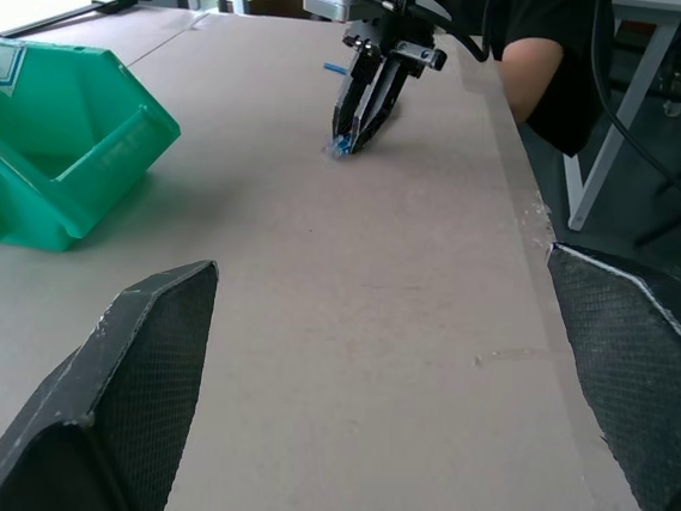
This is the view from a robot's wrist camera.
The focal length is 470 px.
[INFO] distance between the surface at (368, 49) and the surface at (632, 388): 30cm.
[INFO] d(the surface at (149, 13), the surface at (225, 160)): 44cm.
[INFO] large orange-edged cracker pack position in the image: No large orange-edged cracker pack visible.
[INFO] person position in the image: (530, 42)
